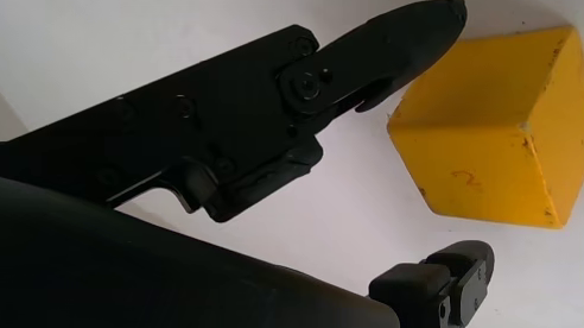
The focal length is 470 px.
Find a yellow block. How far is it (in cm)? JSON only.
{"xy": [499, 128], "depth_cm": 12.7}
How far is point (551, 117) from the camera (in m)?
0.133
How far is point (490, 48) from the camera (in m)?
0.156
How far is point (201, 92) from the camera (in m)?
0.081
